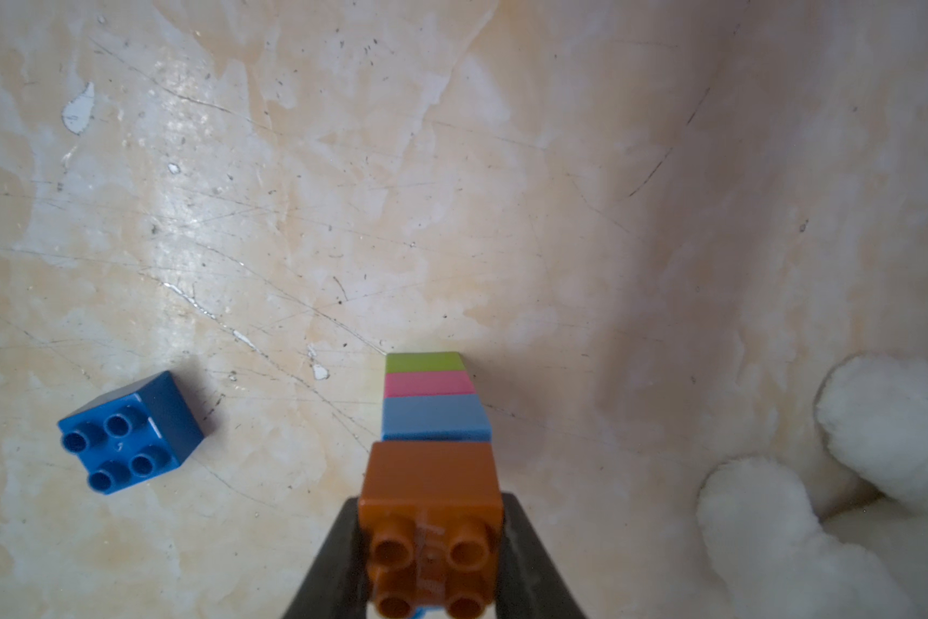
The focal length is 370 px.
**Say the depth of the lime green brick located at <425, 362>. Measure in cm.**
14.6cm

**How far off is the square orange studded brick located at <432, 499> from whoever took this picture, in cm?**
8.1cm

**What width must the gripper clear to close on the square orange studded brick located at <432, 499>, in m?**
0.031m

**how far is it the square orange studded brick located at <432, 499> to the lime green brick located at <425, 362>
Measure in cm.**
6.9cm

